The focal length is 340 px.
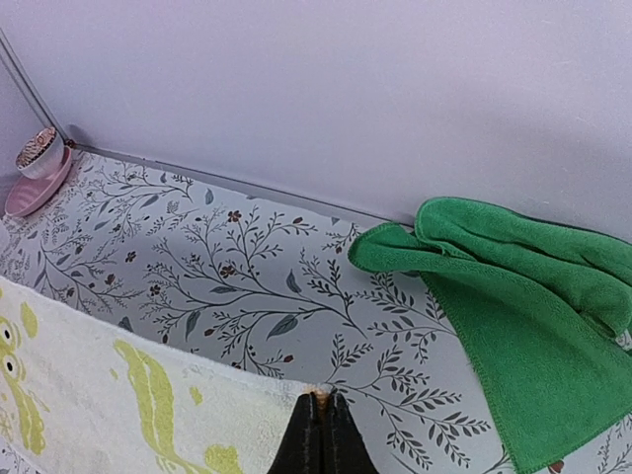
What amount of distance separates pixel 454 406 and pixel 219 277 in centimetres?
25.5

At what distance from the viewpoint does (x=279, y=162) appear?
0.373 metres

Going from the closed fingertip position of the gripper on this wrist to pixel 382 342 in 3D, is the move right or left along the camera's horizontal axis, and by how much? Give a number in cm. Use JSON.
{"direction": "right", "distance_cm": 5.4}

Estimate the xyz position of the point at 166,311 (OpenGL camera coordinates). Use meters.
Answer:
(-0.159, -0.081, -0.324)

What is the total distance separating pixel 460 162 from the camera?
0.264 meters

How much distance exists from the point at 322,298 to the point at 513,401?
192mm

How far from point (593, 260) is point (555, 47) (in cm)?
18.3

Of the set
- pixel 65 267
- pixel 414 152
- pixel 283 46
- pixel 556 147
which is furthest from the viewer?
pixel 65 267

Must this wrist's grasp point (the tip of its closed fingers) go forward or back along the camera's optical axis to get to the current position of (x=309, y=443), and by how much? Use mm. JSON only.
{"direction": "back", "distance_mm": 27}

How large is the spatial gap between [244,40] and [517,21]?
225mm

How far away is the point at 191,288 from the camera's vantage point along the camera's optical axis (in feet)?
1.103

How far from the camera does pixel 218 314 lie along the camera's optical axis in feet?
1.027

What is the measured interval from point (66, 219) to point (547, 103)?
0.649 meters

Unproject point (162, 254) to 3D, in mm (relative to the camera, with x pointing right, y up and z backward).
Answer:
(-185, -24, -373)

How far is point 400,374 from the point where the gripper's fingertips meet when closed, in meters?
0.182

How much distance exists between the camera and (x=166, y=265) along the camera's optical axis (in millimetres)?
361

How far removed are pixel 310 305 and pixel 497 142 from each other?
21.4 cm

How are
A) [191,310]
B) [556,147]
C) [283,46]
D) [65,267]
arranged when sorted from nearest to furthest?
[556,147] < [283,46] < [191,310] < [65,267]

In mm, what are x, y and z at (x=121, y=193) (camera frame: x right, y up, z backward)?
(-307, 65, -466)

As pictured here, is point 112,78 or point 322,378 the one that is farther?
point 112,78

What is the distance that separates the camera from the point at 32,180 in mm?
574

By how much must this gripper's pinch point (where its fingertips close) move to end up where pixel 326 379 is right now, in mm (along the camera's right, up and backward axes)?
(6, -67, -166)

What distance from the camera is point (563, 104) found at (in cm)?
17.8

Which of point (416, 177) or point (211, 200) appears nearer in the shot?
point (416, 177)

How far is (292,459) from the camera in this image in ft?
0.197

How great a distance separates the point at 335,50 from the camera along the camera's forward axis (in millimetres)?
239

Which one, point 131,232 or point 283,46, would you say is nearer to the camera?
point 283,46
